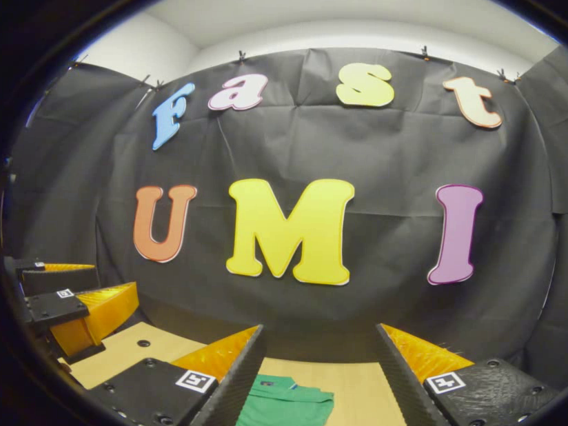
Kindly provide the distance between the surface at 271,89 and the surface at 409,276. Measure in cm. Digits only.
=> 84.6
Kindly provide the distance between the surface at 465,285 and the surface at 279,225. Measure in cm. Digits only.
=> 56.2
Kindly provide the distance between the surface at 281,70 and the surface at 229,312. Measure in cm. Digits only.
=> 100.4
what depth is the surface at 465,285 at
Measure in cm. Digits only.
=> 42.6
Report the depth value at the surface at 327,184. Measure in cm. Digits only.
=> 56.6
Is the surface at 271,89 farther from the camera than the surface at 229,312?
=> Yep
